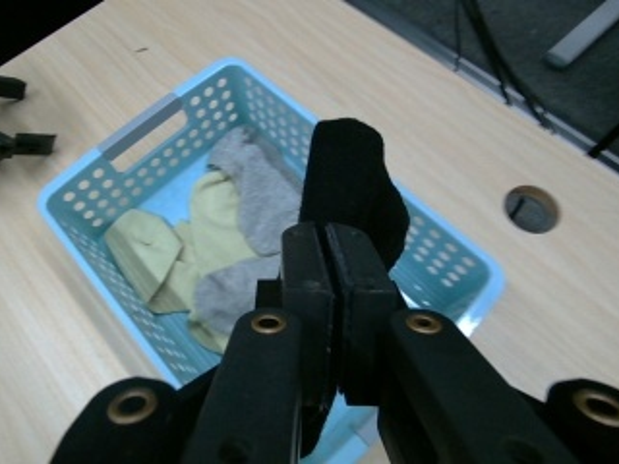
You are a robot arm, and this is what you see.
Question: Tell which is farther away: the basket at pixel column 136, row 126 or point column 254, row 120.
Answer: point column 254, row 120

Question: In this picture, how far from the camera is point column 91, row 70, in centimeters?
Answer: 48.0

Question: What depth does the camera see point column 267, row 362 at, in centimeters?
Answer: 6.2

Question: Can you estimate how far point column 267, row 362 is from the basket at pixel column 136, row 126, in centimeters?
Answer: 33.1

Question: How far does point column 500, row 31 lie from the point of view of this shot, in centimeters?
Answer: 132.6

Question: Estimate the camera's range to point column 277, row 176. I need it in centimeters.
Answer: 40.2

